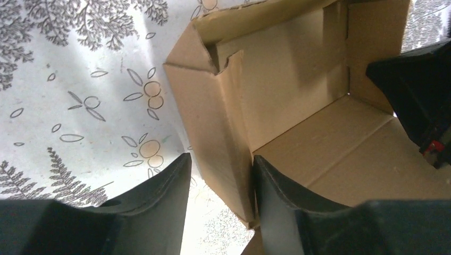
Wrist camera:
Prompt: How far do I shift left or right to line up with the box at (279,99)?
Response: 4.5 centimetres right

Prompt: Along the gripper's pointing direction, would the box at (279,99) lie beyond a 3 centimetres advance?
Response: yes

